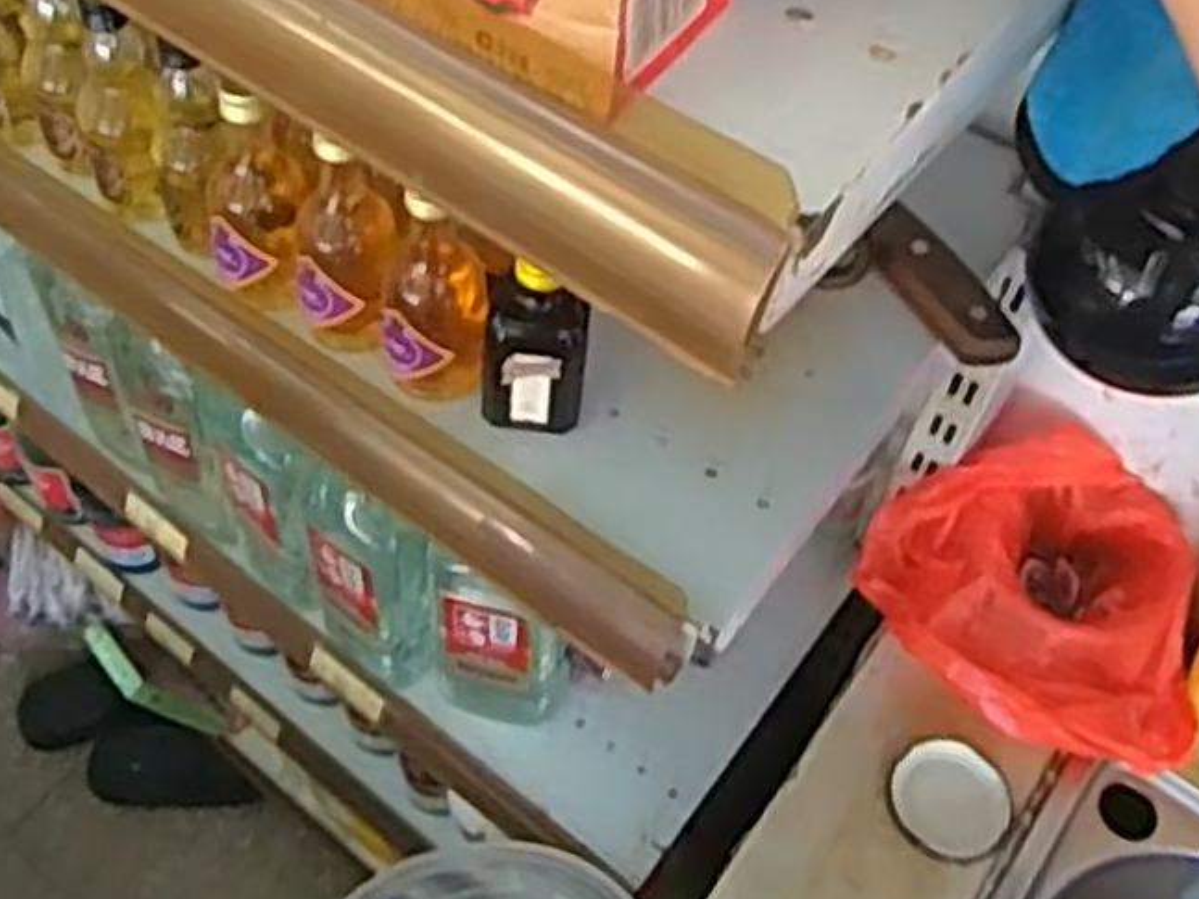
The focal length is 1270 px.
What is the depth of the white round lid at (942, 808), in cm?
67.9
